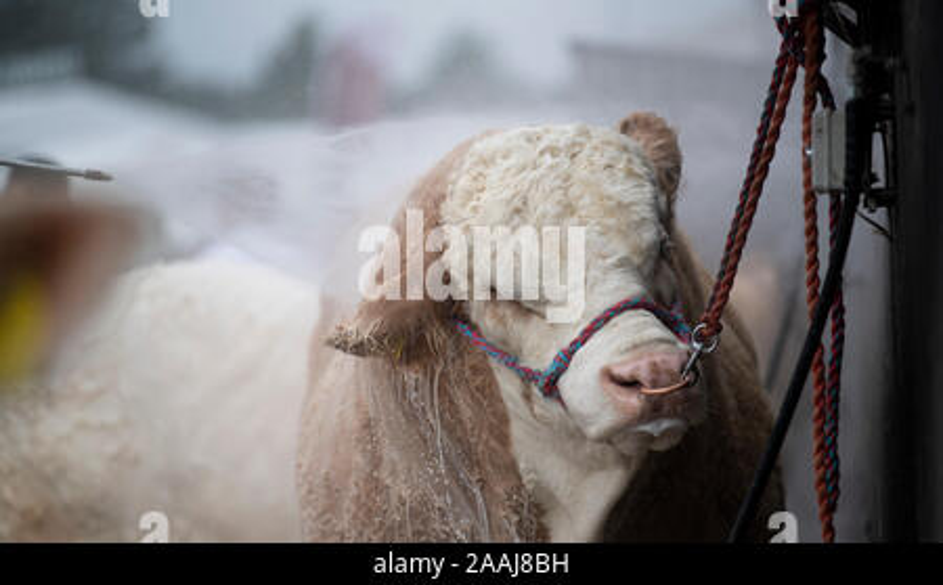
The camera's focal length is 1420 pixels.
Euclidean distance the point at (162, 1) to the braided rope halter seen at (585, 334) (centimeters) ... 114
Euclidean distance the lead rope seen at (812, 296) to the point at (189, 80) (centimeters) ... 140
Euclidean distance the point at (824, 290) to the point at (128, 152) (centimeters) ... 153
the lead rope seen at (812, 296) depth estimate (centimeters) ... 230
